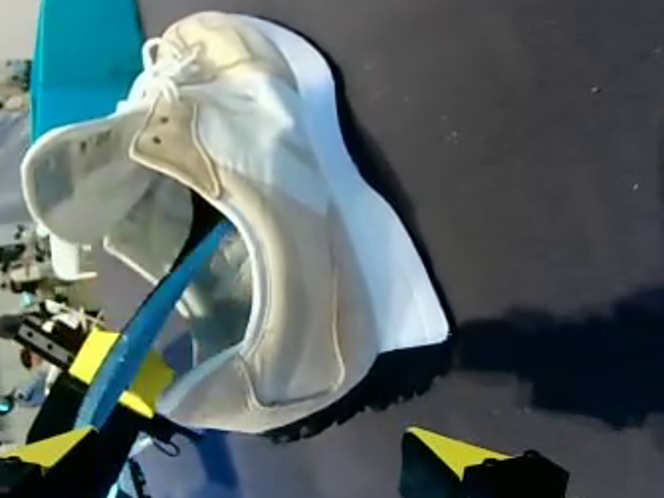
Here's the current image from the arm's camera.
### I'd like to know the distance between the shoe near x=286, y=193 and point x=44, y=102. Use centimetres.
40.8 centimeters

### In terms of distance to the camera, which is greater: point x=431, y=338 or point x=282, y=451?
point x=282, y=451

### How far does the camera sit from the shoe near x=286, y=193, in centimetres?
16.6 centimeters

